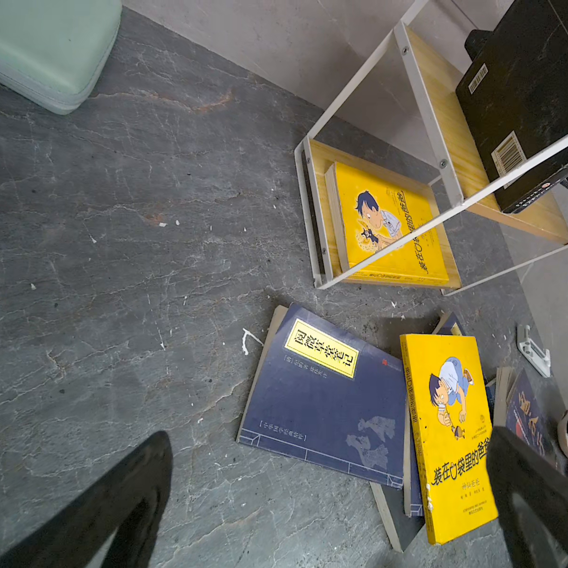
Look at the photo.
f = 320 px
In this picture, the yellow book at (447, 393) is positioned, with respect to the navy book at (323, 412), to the right.
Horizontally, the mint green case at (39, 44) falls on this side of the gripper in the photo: left
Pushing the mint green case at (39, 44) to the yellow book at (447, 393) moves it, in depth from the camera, farther
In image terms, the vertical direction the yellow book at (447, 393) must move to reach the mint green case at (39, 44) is up.
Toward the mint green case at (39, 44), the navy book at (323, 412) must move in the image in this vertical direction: up.
